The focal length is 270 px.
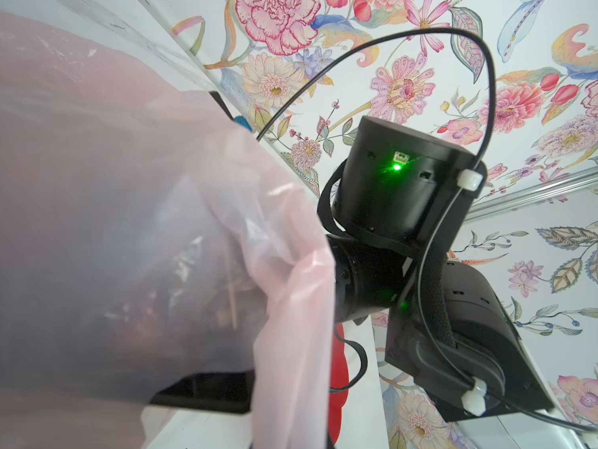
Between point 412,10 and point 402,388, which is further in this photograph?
point 402,388

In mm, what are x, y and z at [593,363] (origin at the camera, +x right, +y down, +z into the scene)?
(647, 287, 610)

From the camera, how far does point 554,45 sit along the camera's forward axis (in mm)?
515

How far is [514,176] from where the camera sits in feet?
2.545

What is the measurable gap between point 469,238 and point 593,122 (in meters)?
0.377

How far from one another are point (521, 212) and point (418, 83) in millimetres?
539

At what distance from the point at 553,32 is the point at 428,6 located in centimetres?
24.5

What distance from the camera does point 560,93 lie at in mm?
587

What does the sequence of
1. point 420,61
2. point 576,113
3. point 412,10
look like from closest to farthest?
point 412,10
point 420,61
point 576,113

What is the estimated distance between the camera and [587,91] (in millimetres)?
581

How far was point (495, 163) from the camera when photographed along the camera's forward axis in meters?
0.743

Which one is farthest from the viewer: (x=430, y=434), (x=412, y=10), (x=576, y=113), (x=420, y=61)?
(x=430, y=434)

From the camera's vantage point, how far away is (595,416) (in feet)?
1.891

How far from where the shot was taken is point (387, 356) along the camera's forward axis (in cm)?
15.2

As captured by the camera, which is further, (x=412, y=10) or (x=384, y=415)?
(x=384, y=415)

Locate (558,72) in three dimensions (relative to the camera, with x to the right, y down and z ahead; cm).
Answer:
(52.5, -28.7, 55.3)

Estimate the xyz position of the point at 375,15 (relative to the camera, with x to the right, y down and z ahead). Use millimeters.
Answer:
(133, -343, 471)

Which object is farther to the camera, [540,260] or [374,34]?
[540,260]

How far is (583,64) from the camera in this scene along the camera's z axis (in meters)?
0.540

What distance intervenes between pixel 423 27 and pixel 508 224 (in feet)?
2.036

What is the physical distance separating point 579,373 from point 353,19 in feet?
2.778

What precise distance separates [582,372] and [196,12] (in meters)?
1.046

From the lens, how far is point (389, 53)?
522 millimetres
